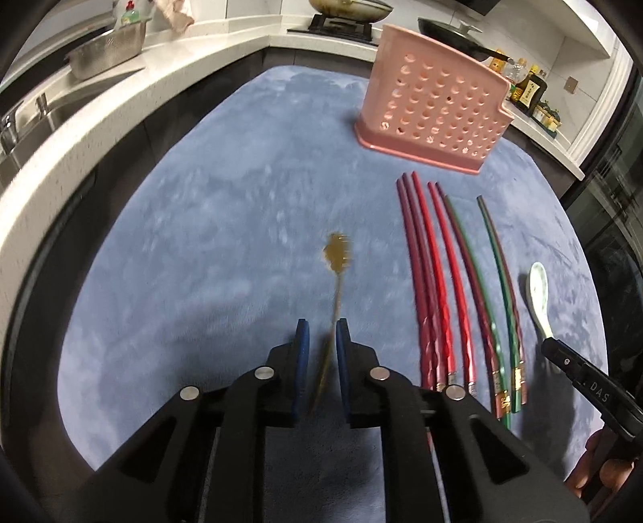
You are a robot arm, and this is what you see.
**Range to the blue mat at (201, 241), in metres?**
I'd say 0.167 m.

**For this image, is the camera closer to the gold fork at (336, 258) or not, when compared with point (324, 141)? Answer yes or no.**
yes

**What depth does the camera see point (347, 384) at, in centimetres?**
Looks like 7.6 cm.

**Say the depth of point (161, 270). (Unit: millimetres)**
That's 150 mm.

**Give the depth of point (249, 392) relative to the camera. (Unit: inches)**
It's 2.5 in away.

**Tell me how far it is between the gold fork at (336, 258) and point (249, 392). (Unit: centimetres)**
Around 12.0 cm, point to point.

